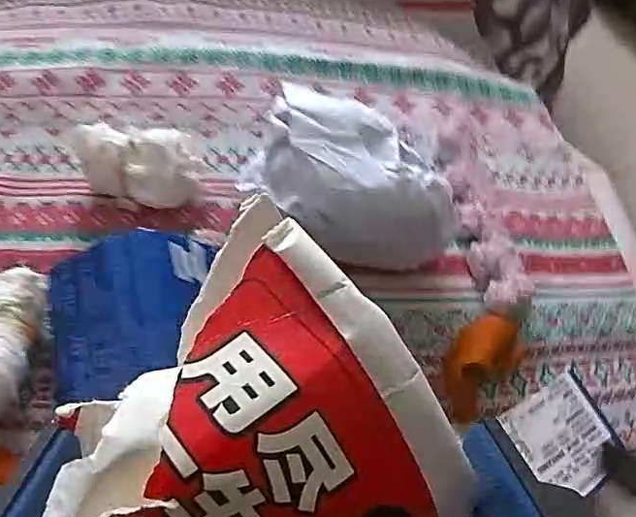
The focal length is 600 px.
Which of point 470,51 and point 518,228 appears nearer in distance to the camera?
point 518,228

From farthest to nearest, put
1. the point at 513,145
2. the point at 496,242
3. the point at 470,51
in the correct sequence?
the point at 470,51, the point at 513,145, the point at 496,242

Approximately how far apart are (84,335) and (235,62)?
215 mm

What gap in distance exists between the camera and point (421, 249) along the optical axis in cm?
28.4

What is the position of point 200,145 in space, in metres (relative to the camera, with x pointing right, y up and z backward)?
(-0.067, 0.065, -0.333)

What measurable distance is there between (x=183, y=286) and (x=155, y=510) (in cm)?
15.8

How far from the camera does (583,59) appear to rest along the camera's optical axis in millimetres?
1030

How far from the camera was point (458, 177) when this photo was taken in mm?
343

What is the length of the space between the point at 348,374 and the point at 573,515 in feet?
0.145

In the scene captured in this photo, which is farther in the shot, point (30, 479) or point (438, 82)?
point (438, 82)

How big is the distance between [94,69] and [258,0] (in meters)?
0.152

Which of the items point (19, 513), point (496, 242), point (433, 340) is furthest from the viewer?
point (496, 242)

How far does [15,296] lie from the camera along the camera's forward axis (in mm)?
230

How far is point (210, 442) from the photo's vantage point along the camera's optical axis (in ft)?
0.284

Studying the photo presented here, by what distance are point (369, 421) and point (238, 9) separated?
39.4 cm

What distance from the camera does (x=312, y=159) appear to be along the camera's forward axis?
262 mm

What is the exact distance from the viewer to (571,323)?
1.012 ft

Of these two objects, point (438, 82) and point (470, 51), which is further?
point (470, 51)

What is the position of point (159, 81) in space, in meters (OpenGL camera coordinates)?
(-0.096, 0.109, -0.348)

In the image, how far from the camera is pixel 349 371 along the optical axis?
0.295 feet

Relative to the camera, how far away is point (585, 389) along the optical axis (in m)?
0.267

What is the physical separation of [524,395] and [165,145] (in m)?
0.217

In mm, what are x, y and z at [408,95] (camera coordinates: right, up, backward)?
(62, 110, -392)
